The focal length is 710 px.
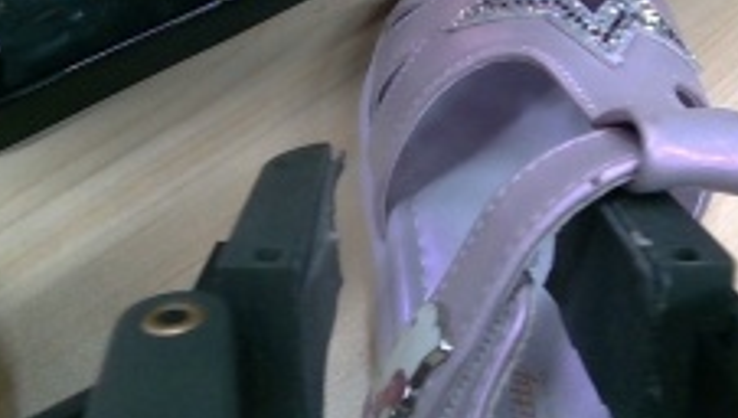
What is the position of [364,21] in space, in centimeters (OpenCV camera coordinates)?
(-0.1, -5.0, 18.6)

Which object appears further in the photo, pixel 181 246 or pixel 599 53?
pixel 181 246

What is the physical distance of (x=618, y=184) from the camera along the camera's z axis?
0.286 ft

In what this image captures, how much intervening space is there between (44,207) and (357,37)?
86mm

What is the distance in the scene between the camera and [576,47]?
0.104 metres

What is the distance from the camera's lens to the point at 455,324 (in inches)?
3.37

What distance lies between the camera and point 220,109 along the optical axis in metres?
0.167

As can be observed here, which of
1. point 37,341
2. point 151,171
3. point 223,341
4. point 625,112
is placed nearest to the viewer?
point 223,341

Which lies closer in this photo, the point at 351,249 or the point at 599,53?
the point at 599,53

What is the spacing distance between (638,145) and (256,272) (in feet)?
0.155

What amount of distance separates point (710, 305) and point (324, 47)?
0.127 metres

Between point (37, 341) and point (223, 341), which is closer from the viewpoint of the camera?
point (223, 341)

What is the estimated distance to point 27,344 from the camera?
0.446ft

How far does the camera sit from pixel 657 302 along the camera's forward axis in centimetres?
7.3

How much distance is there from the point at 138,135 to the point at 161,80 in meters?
0.017

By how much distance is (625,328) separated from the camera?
0.079 m

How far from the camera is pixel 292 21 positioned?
0.183m

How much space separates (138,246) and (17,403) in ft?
0.117

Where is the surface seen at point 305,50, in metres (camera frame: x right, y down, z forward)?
(-0.016, -0.041, 0.179)

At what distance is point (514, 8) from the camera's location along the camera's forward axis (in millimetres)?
116

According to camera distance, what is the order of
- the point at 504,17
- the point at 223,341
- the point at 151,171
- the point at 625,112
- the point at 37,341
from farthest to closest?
the point at 151,171
the point at 37,341
the point at 504,17
the point at 625,112
the point at 223,341

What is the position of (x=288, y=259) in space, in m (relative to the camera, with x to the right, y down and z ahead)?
(-0.008, 0.005, 0.076)

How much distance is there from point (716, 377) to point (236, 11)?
0.137 m
